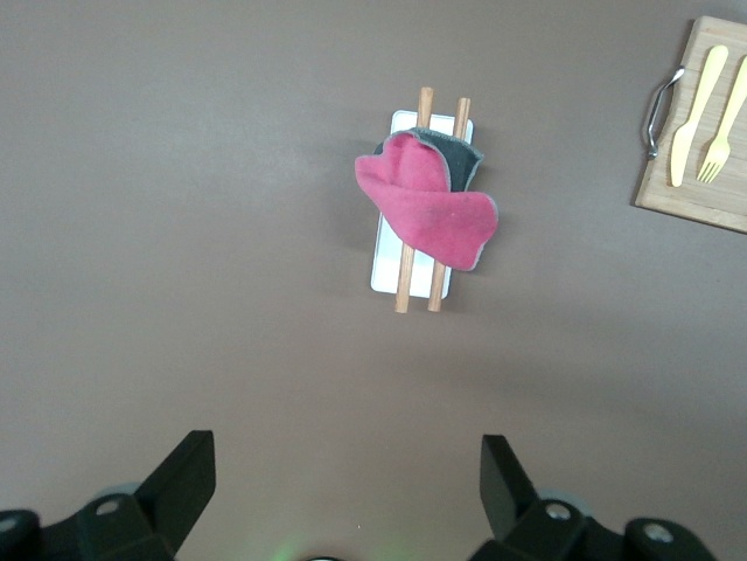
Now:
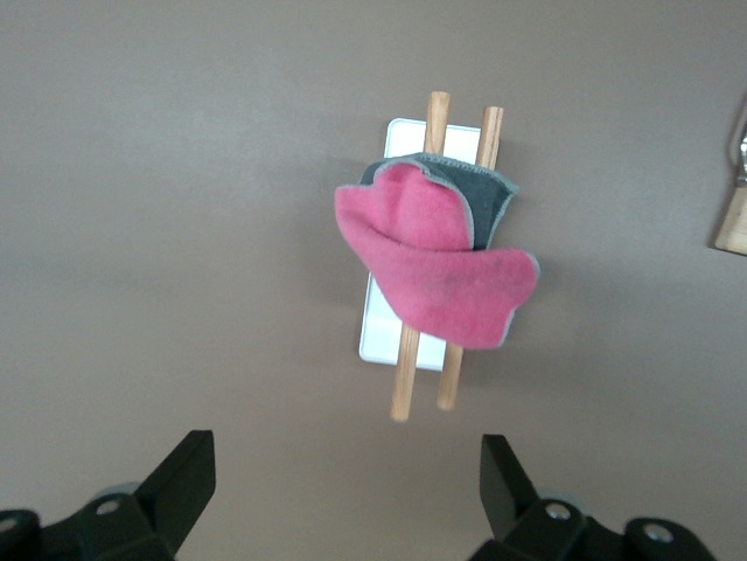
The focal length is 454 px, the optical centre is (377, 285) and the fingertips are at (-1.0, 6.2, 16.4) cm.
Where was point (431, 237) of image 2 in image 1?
[421, 183]
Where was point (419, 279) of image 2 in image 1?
[413, 209]
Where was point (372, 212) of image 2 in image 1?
[382, 172]
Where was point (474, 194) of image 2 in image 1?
[450, 155]
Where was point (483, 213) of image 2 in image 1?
[457, 169]
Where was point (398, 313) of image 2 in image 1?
[400, 235]
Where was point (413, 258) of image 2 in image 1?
[409, 196]
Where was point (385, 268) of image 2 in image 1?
[391, 204]
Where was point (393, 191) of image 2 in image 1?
[396, 153]
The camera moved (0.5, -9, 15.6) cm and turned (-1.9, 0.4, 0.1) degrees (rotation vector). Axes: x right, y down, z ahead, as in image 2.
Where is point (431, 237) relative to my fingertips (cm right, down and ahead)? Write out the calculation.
In image 1: (421, 183)
Lens distortion: small
With the camera's turn undone = (421, 183) rotated by (1.9, -0.4, -0.1) degrees = (418, 167)
Shift in y = 167 − 237 = -70 px
Pixels from centre = 167 − 285 = -118 px
Depth = (focal length × move down − pixels from centre × move ahead) ÷ shift = (454 × (-9) − (-118) × 15.6) ÷ (-70) = (-4086 − (-1840.8)) ÷ (-70) = -2245.2 ÷ (-70) = 32.1 cm
Right of the camera = (x − centre x) × depth ÷ focal length = (431 − 377) × 32.1 ÷ 454 = 3.8 cm
Down from the camera = (y − centre y) × depth ÷ focal length = (237 − 285) × 32.1 ÷ 454 = -3.4 cm
Offset = (right, down, depth) − fingertips = (3.8, -3.4, 32.1) − (-1.0, 6.2, 16.4) = (4.8, -9.6, 15.7) cm
If I closed now, would that point be between the fingertips? no
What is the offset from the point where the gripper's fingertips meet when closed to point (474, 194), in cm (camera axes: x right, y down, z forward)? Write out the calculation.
In image 1: (450, 155)
Lens distortion: small
With the camera's turn undone = (450, 155) rotated by (1.9, -0.4, -0.1) degrees = (447, 139)
Shift in y = 139 − 194 = -55 px
Pixels from centre = 139 − 285 = -146 px
Depth = (focal length × move down − pixels from centre × move ahead) ÷ shift = (454 × (-9) − (-146) × 15.6) ÷ (-55) = (-4086 − (-2277.6)) ÷ (-55) = -1808.4 ÷ (-55) = 32.9 cm
Right of the camera = (x − centre x) × depth ÷ focal length = (474 − 377) × 32.9 ÷ 454 = 7.0 cm
Down from the camera = (y − centre y) × depth ÷ focal length = (194 − 285) × 32.9 ÷ 454 = -6.6 cm
Offset = (right, down, depth) − fingertips = (7.0, -6.6, 32.9) − (-1.0, 6.2, 16.4) = (8.0, -12.8, 16.5) cm
If I closed now, would that point be between the fingertips? no
